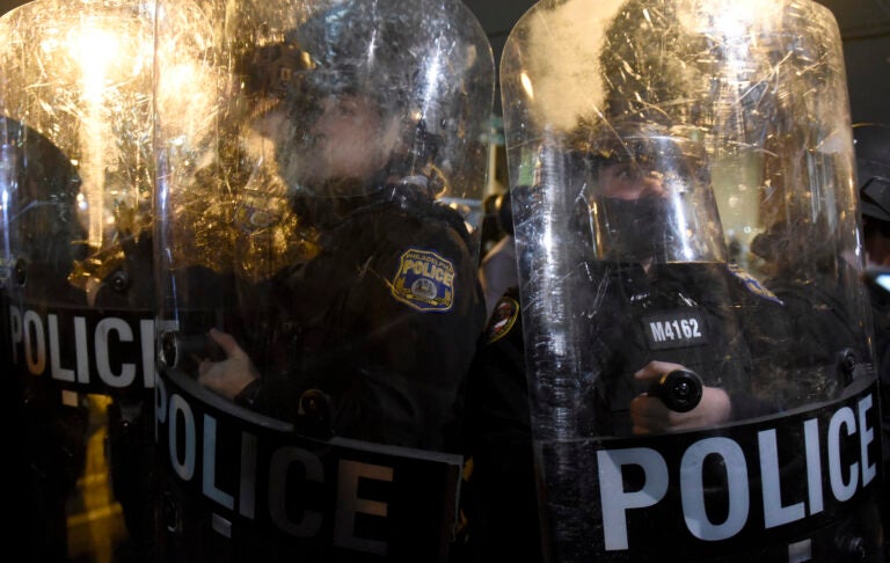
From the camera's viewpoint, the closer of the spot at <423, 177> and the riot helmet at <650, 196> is the riot helmet at <650, 196>.
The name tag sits 1.97 metres from the camera.
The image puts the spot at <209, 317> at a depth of 2.16 metres.
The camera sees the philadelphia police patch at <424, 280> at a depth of 2.19 metres.
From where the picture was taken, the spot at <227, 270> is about 2.15 metres away.
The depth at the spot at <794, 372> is 2.00 metres.
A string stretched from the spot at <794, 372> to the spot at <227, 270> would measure 1.05 metres.
